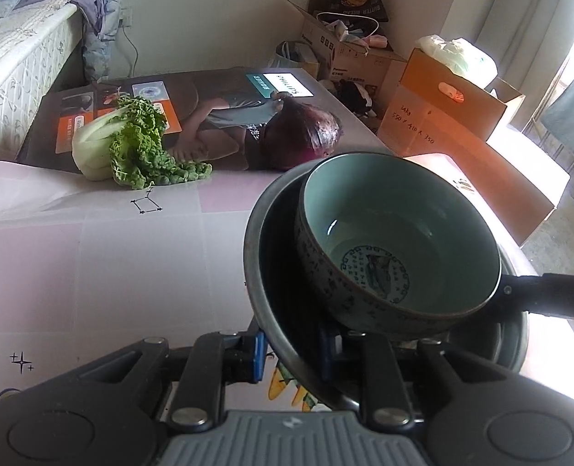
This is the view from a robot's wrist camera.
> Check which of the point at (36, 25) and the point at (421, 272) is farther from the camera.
My answer is the point at (36, 25).
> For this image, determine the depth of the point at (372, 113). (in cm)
That's 132.1 centimetres.
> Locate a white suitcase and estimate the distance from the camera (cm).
I can't answer that: there isn't a white suitcase in the photo.
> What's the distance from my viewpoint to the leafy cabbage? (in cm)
Depth: 32.5 centimetres.
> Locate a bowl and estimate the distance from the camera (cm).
(398, 241), 20.2 centimetres
